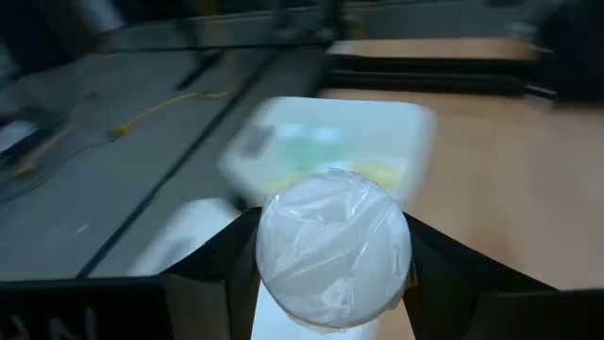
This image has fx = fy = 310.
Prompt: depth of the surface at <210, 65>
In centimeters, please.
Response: Approx. 264.6 cm

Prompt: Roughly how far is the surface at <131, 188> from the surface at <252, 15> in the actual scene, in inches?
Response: Approx. 86.9 in

